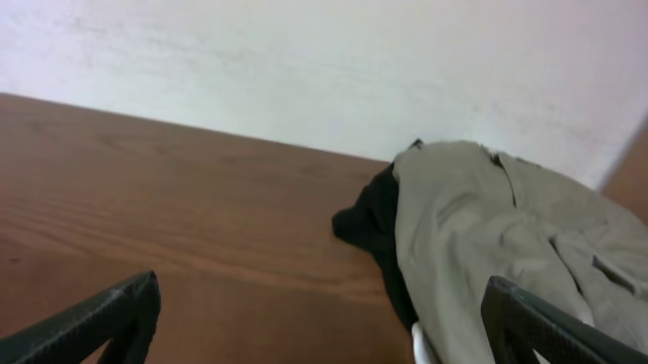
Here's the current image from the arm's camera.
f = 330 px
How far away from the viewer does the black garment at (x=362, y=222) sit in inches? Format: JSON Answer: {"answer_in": 16.0}
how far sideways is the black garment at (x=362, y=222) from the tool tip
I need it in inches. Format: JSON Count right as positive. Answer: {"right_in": 2.0}
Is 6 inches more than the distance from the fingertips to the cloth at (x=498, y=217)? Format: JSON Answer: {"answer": false}
